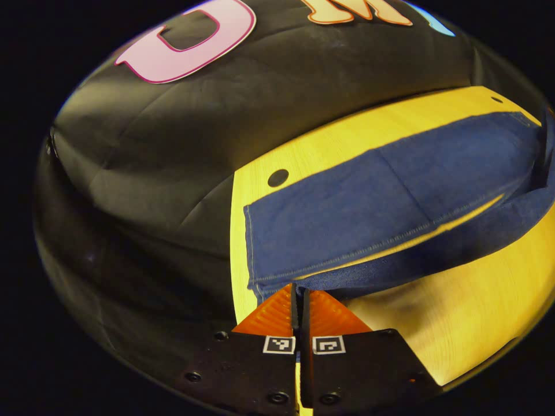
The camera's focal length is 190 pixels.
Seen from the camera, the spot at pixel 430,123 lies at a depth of 19.7 cm.
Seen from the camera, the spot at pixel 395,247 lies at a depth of 14.9 cm.
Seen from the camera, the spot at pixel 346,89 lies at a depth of 26.2 cm.
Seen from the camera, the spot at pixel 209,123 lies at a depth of 30.1 cm.
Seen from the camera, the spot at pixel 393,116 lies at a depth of 24.9 cm.
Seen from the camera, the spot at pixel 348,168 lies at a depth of 23.9 cm.
